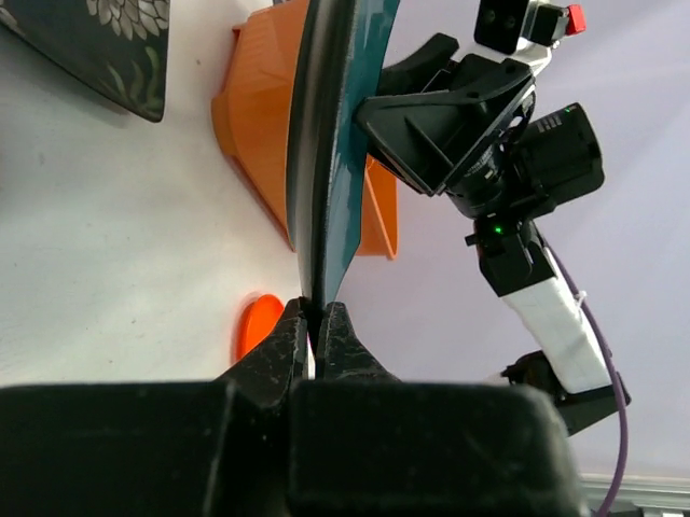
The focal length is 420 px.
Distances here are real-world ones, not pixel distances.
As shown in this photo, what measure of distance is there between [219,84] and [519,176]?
36.8 centimetres

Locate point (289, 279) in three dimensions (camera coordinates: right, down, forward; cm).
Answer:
(-7.7, 2.8, 68.9)

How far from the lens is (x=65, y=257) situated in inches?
11.25

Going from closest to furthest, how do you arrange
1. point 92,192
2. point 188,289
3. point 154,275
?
point 92,192
point 154,275
point 188,289

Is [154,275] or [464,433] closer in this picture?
[464,433]

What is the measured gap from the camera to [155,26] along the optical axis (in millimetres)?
366

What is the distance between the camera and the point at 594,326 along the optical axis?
0.466 metres

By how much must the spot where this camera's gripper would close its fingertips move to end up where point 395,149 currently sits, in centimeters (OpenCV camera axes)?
(4.0, -8.4, 10.0)

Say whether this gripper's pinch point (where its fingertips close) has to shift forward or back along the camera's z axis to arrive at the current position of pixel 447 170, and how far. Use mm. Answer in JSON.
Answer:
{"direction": "forward", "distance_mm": 122}

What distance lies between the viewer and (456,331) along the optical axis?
903mm

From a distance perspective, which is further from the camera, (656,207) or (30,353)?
(656,207)

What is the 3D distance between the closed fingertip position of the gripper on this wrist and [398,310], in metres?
0.792

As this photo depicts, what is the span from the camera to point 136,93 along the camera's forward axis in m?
0.342

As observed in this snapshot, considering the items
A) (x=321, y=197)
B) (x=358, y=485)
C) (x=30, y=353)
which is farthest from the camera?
(x=30, y=353)

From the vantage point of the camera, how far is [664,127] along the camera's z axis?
0.735m

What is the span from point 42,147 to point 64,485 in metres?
0.315

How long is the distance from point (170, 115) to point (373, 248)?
349 millimetres

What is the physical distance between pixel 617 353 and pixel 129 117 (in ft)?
2.950

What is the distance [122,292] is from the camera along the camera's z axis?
0.334 metres

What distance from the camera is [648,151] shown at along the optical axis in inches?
29.32

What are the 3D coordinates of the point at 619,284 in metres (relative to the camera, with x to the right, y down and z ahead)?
(0.531, 0.042, 0.788)

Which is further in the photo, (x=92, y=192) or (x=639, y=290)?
(x=639, y=290)

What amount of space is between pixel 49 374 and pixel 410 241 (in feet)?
2.370

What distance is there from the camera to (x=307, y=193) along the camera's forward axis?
0.119m

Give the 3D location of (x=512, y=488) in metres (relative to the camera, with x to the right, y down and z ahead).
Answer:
(0.012, 0.016, 0.029)

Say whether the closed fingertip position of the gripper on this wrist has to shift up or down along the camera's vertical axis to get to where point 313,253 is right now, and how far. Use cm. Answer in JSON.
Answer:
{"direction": "up", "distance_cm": 1.9}

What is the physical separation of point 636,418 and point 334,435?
1.026m
